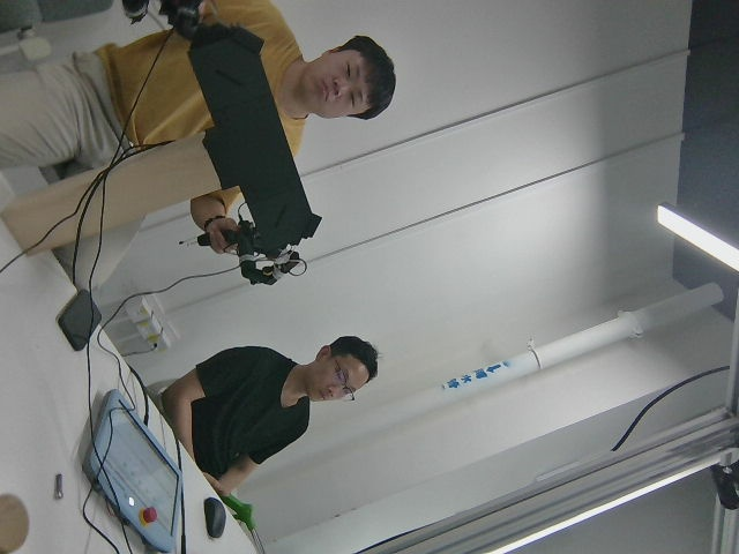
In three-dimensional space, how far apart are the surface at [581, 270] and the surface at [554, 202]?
Approximately 1.5 feet.
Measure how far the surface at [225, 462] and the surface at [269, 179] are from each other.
Approximately 3.9 feet.
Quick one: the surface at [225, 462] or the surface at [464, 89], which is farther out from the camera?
The surface at [464, 89].
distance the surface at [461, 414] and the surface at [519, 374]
Approximately 1.2 feet.
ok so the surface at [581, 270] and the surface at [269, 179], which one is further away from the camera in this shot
The surface at [581, 270].
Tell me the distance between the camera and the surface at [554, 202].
Approximately 9.2 feet.
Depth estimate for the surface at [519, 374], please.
Approximately 9.3 feet.
